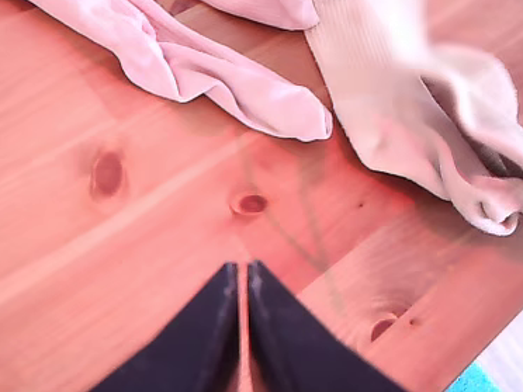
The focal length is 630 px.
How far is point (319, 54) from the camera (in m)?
0.41
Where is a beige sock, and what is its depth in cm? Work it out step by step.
Location: (426, 111)
Endpoints: (367, 165), (500, 63)
Apparent size = √((500 - 367)² + (165 - 63)²) = 168 px
Actual size ≈ 11.1 cm
Depth = focal length × actual size / apparent size = 630 × 11.1 / 168 = 41.6 cm
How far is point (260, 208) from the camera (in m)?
0.37
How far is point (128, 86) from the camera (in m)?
0.38
